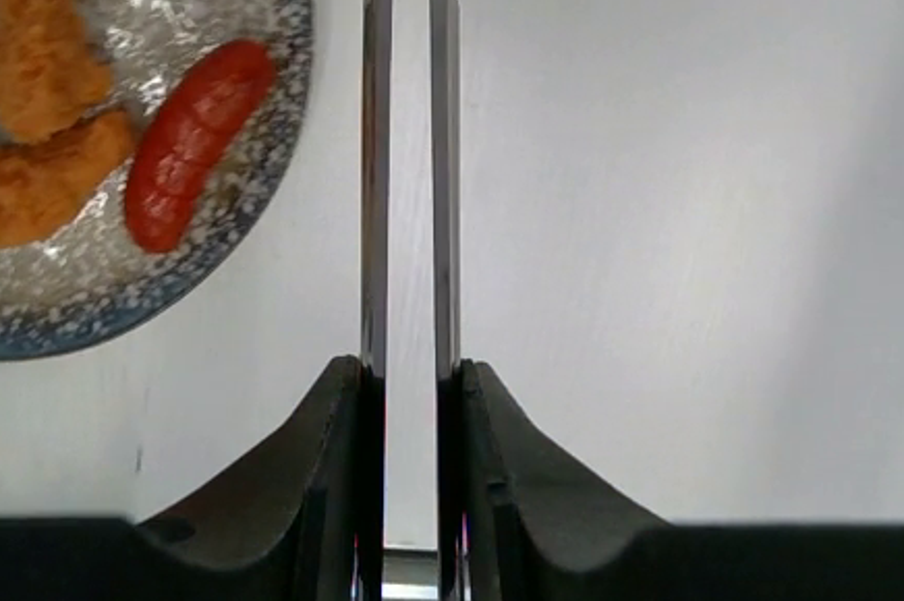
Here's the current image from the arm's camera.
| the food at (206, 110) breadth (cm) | 2.7 |
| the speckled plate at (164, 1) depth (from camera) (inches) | 12.2 |
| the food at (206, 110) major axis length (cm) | 8.9 |
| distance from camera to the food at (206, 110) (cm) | 29.7 |
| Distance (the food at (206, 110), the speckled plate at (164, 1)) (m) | 0.050 |
